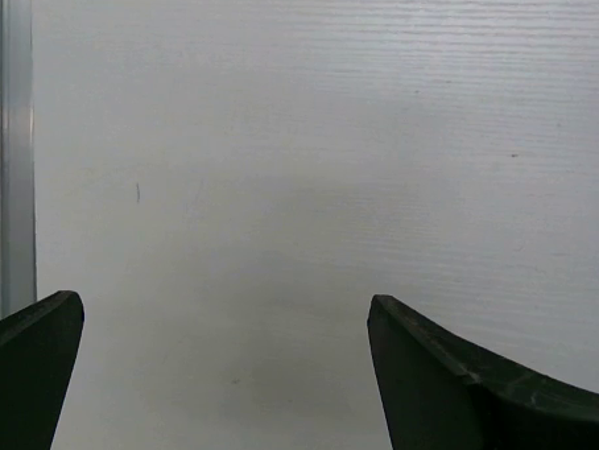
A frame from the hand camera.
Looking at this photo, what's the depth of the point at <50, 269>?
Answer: Approximately 35.7 cm
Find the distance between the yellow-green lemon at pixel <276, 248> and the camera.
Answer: I can't find the yellow-green lemon in this picture.
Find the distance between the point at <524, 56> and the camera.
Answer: Approximately 28.9 cm
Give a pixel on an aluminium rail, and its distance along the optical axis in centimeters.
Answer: <3, 123>, 37.1 cm
